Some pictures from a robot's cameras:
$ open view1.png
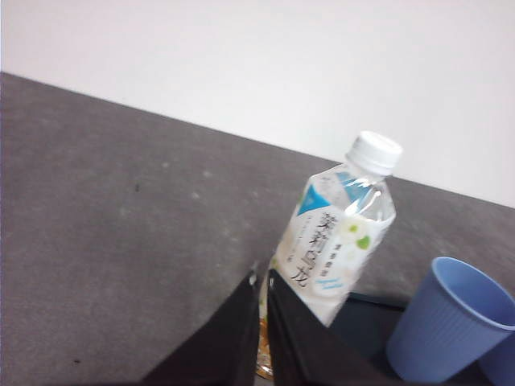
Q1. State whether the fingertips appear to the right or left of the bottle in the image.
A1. left

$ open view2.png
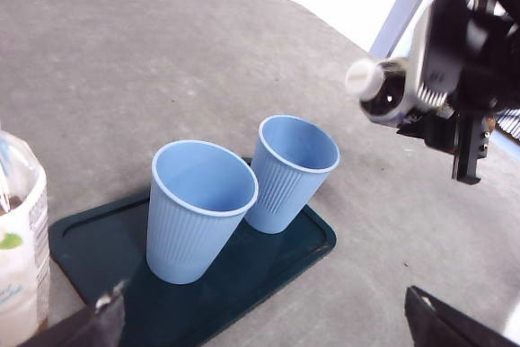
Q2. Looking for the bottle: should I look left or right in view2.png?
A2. left

